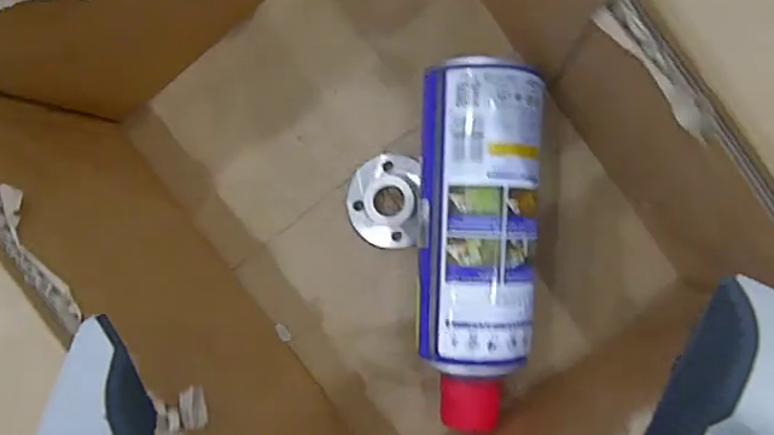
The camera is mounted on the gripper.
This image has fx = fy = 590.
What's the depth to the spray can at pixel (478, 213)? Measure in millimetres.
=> 294 mm
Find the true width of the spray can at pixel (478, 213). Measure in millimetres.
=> 63 mm
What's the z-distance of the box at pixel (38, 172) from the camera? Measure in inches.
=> 10.3 in
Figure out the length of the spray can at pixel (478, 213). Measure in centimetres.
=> 19.7 cm
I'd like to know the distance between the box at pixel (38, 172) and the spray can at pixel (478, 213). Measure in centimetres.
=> 20.4 cm
